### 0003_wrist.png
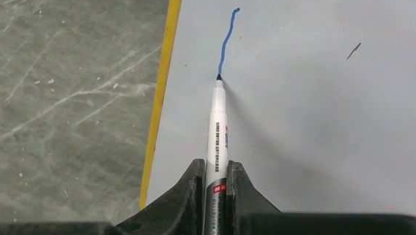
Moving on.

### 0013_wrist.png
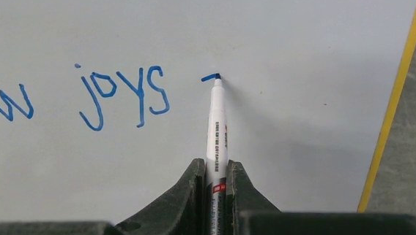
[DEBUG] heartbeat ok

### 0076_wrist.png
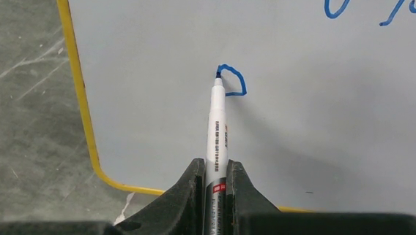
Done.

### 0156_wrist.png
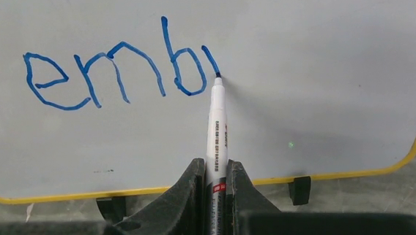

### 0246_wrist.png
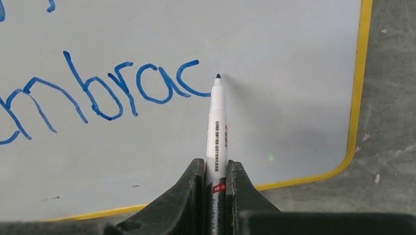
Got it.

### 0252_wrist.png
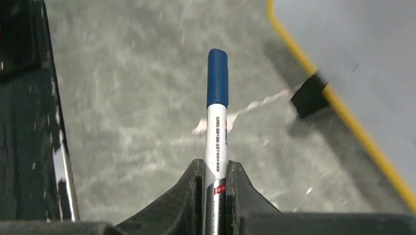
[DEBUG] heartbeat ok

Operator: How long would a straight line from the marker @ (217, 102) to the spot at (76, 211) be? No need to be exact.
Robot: I'd say 0.15 m.
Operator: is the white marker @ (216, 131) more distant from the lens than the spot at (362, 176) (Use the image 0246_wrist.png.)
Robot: no
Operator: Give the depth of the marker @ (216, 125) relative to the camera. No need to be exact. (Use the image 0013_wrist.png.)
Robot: Estimated at 0.16 m.
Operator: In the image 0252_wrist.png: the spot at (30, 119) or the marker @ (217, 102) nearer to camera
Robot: The marker @ (217, 102) is closer.
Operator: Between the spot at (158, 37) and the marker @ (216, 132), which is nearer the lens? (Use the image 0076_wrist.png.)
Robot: It's the marker @ (216, 132).
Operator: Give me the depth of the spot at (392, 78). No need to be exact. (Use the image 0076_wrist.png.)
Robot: Somewhere near 0.18 m.
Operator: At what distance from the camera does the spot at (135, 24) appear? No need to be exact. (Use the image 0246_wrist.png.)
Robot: Roughly 0.18 m.
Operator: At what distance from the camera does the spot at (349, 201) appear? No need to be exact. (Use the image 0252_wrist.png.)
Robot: Around 0.21 m.
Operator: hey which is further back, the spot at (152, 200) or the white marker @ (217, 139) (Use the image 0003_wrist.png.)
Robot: Farther: the spot at (152, 200)
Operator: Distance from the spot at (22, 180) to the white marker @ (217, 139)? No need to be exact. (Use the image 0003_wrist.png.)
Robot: The distance is about 0.27 m.
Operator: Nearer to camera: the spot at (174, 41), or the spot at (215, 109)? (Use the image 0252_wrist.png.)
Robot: Looks like the spot at (215, 109).
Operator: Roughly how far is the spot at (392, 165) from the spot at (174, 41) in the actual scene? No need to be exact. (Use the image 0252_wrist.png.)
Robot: Just about 0.22 m.
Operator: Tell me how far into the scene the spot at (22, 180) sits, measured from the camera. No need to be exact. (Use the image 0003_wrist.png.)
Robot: The depth is 0.33 m.
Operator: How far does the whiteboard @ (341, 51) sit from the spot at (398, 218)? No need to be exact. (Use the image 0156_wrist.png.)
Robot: Around 0.17 m, point to point.
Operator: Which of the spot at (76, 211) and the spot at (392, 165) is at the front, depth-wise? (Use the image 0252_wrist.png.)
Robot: The spot at (392, 165) is nearer.
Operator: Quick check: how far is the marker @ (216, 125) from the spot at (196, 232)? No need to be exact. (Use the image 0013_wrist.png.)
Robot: My estimate is 0.06 m.
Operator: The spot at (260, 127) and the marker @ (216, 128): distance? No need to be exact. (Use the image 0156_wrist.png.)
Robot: About 0.07 m.
